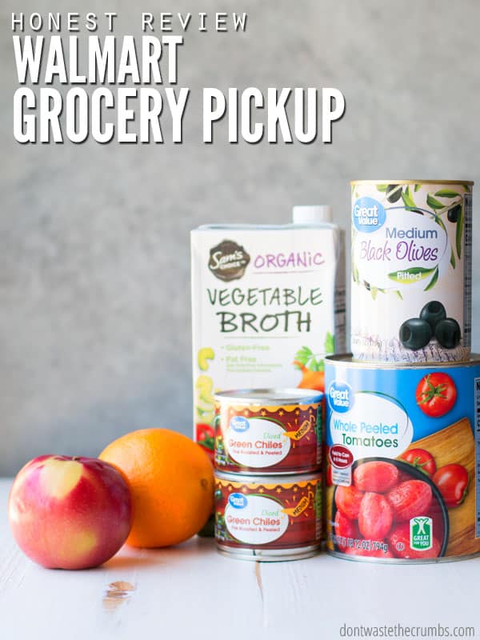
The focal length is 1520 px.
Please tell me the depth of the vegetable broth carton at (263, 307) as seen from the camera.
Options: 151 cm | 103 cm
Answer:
103 cm
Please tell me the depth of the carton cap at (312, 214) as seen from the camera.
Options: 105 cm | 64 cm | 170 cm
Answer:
105 cm
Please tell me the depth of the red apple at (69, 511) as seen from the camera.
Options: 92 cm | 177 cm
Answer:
92 cm
